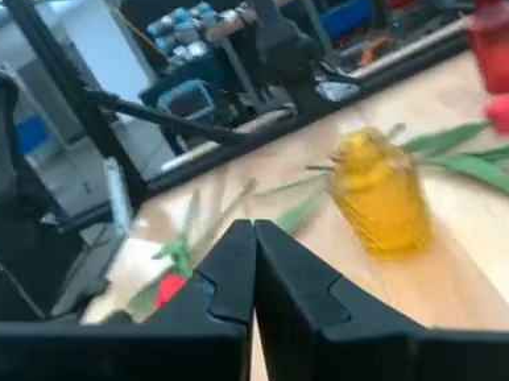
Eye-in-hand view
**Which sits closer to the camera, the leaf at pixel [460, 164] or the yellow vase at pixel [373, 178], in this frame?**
the yellow vase

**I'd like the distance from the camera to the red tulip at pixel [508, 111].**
41.4cm

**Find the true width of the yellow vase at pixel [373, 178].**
6.5cm

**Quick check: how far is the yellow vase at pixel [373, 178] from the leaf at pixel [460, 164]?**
13.7cm

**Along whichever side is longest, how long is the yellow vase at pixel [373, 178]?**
10.5cm

